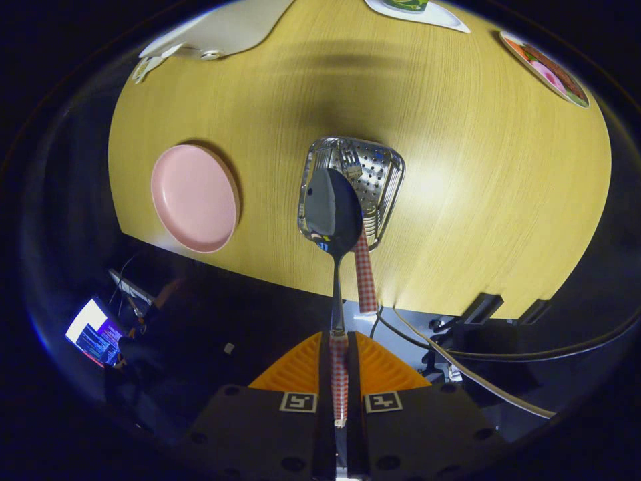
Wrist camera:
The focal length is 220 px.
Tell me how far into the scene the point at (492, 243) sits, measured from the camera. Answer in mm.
233 millimeters.
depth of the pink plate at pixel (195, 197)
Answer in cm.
32.5 centimeters.
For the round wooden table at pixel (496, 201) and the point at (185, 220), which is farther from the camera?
The point at (185, 220).
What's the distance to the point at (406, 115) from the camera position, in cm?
18.8 centimeters.
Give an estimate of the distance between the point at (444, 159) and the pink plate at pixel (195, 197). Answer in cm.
37.2 centimeters.
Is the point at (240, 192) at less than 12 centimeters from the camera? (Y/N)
N.
